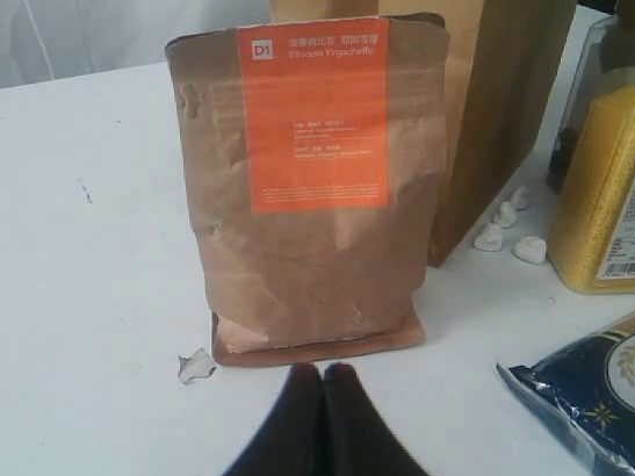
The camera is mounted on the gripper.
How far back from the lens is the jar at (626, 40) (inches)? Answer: 14.9 in
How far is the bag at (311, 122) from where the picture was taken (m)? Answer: 0.267 m
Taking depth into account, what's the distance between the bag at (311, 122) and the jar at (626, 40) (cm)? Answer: 24.6 cm
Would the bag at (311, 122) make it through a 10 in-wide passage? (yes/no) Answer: yes
